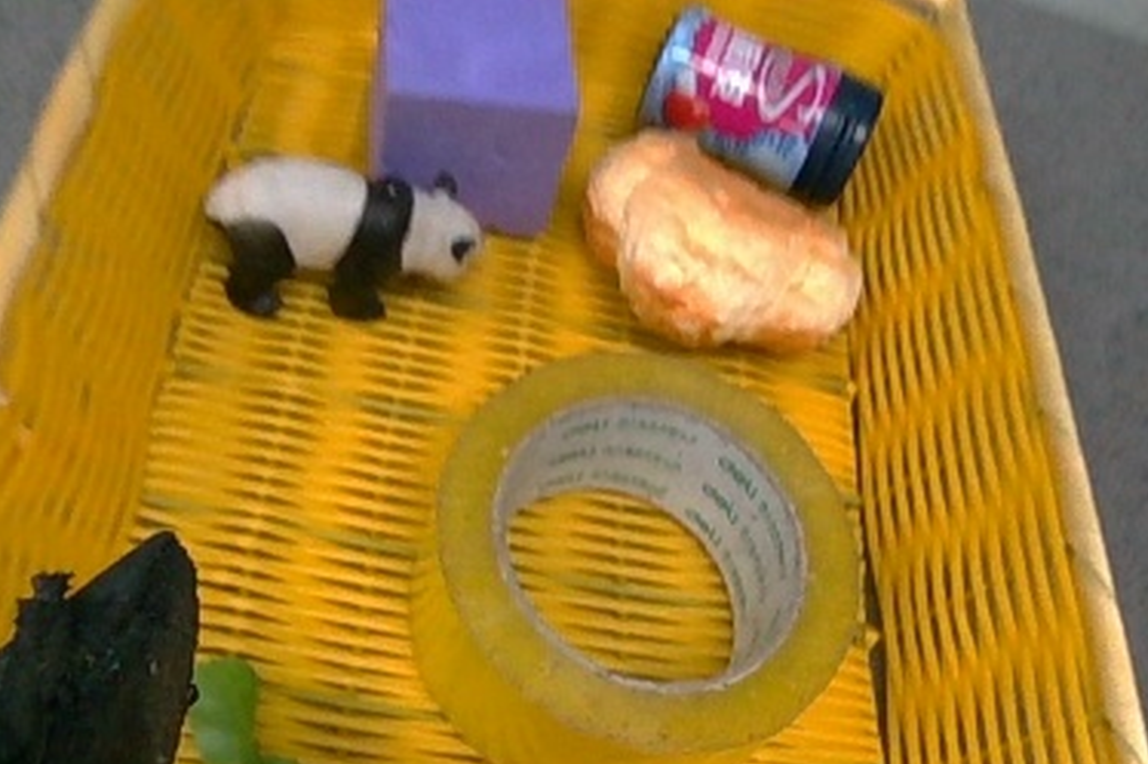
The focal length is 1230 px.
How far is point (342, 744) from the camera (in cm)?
30.6
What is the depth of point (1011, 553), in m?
0.338
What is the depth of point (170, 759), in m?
0.095
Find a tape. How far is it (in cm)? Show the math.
Location: (655, 431)
Edges: (464, 737), (781, 420)
Size in pixels = sqrt((781 - 464)**2 + (737 - 420)**2) = 448 px
Real size ~ 11.8 cm
Depth = focal length * real size / size in pixels = 1230 * 11.8 / 448 = 32.4 cm
